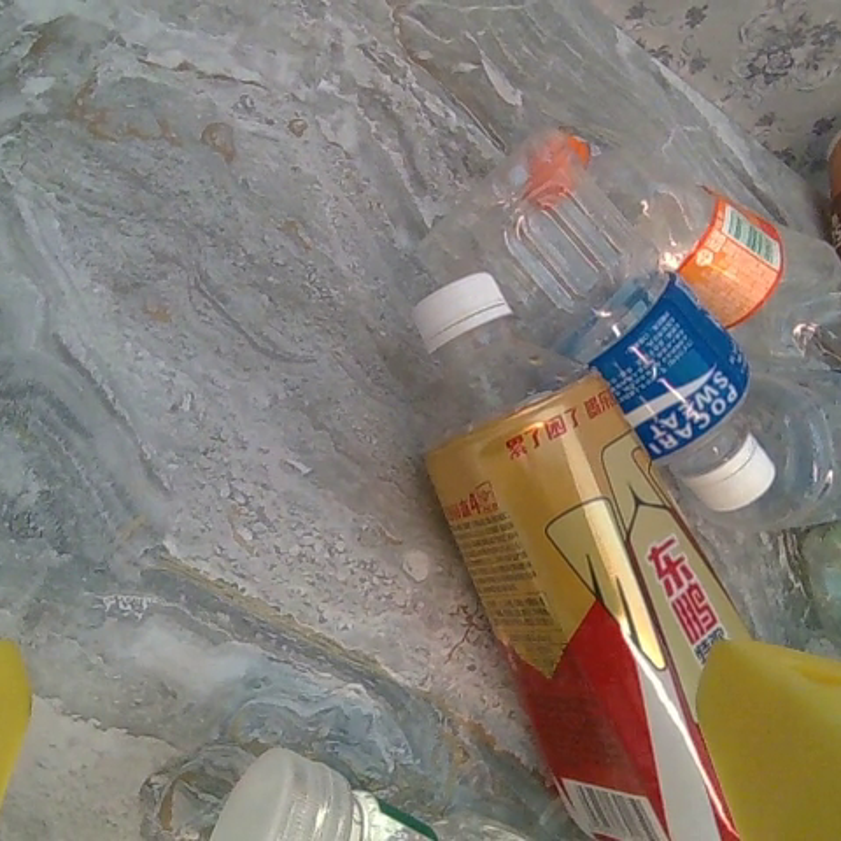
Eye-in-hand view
**which one closer to gripper, the Pocari bottle at pixel (677, 375) or the gold-and-red bottle at pixel (580, 580)?**
The gold-and-red bottle.

**How far up or down in the gripper frame must the TCP shift to be aligned with the white cap at pixel (293, 798) in inches? Roughly is fine.**
Down by 3 inches.

**Would a move to the left bring the gripper in line with the orange-labelled bottle at pixel (729, 254)?**
No.

**tcp to the orange-labelled bottle at pixel (729, 254) along the approach axis, how far
In inches, please. Roughly is fine.**
8 inches.

